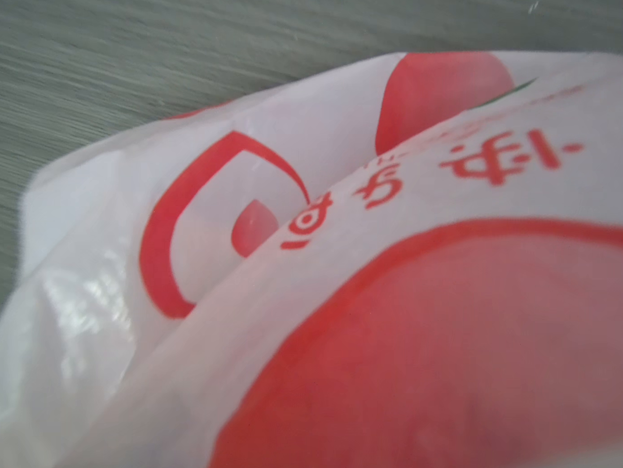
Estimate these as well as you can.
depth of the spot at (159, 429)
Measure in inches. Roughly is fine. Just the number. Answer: 3
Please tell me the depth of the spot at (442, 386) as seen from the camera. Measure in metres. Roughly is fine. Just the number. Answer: 0.06
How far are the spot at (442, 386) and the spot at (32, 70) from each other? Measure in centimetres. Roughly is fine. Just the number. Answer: 29
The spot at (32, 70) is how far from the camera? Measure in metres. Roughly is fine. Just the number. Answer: 0.21
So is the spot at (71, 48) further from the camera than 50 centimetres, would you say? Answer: No.
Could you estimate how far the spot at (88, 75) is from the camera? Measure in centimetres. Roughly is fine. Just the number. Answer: 20
